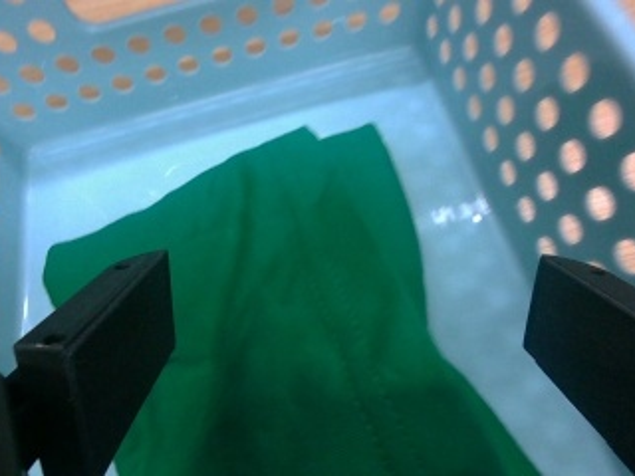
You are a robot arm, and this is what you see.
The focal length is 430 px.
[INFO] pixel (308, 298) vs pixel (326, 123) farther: pixel (326, 123)
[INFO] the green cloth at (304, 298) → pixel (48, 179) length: 13.5 centimetres
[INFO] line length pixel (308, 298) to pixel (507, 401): 7.5 centimetres
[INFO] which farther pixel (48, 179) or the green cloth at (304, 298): pixel (48, 179)
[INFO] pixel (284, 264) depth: 16.4 centimetres
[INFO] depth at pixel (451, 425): 13.9 centimetres
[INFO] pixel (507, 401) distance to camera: 14.4 centimetres
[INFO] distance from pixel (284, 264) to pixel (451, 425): 7.9 centimetres
